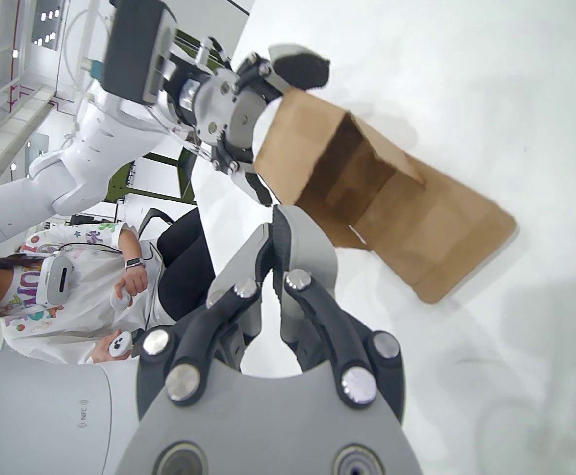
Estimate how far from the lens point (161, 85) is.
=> approx. 16.4 cm
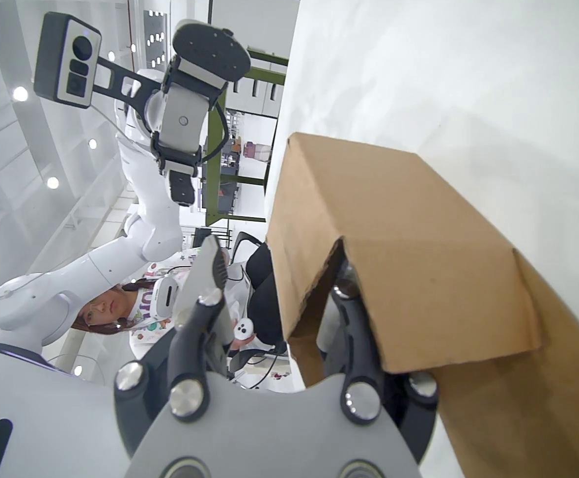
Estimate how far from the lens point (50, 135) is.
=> approx. 383.8 cm
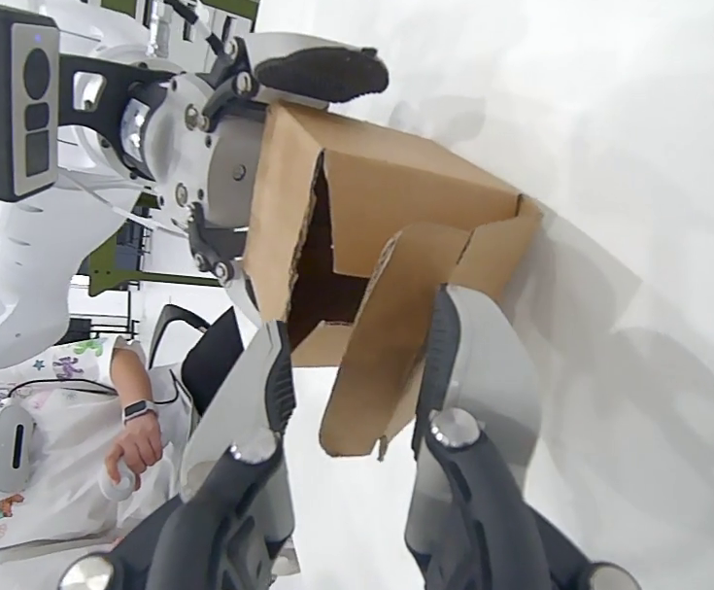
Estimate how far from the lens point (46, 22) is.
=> approx. 17.7 cm
